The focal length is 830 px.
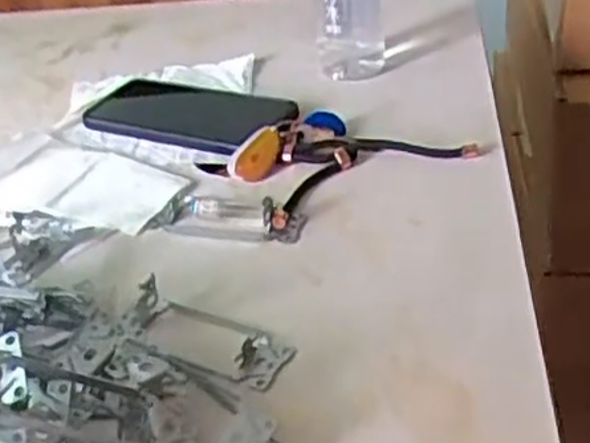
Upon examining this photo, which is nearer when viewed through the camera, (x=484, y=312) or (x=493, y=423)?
(x=493, y=423)

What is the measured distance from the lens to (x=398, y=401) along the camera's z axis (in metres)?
0.391

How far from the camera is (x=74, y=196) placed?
0.569m

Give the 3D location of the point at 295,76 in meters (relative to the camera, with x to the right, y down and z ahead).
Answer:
(0.000, -0.123, 0.706)

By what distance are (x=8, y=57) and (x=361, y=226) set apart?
0.444 meters

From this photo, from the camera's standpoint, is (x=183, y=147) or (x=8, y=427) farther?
(x=183, y=147)

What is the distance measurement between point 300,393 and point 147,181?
234 mm

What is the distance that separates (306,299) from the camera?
461mm

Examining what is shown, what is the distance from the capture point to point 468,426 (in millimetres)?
376

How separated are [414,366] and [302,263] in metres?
0.107

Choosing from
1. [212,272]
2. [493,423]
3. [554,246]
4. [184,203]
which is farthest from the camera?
[554,246]

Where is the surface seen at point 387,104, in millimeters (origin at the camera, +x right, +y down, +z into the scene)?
(75, -94, 671)

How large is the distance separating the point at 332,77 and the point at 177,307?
289 mm

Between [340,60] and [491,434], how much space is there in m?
0.381

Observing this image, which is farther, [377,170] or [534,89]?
[534,89]

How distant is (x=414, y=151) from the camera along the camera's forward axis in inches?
22.23

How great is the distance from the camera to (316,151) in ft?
1.899

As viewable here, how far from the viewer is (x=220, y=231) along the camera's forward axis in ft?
1.715

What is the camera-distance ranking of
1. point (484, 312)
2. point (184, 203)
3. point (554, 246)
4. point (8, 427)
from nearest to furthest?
point (8, 427)
point (484, 312)
point (184, 203)
point (554, 246)

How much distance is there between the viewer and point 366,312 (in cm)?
44.8

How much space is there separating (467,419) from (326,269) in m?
0.133

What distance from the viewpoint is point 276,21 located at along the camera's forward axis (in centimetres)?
77.6

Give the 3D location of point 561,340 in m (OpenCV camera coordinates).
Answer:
(0.304, 0.135, 0.955)
